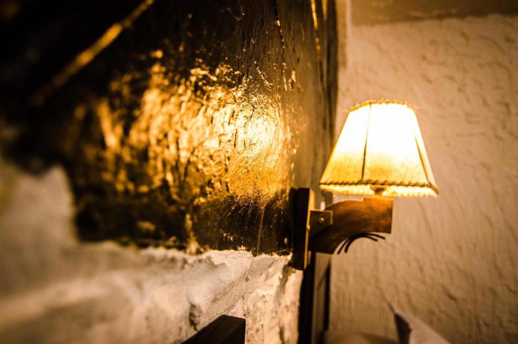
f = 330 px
Input: dist the lampshade trim at (383, 185) to the surface at (78, 103) in centimeters?
Output: ~34.7 cm
Input: Find the distance between the lampshade trim at (383, 185) and the camera. (Unit: centimeters)
Output: Around 40.6 cm.
Input: Is the lamp bracket at (335, 223) nearer than 30 cm to the camera or not? Return a boolean.
Output: false
Input: Is the surface at (78, 103) in front of the surface at (148, 233), as seen from the camera? Return a boolean.
Output: true
Input: What is the distance between the camera and the surface at (116, 119) in centimeters?
Output: 17.4 cm from the camera.
Input: Checking: how far is the surface at (396, 116) from my camera right now in centimeters?
Output: It's about 44.2 cm away.
Input: How far is the surface at (148, 233) from the lamp bracket at (335, 223) in centimeters?
Output: Best guess: 35.6 cm.
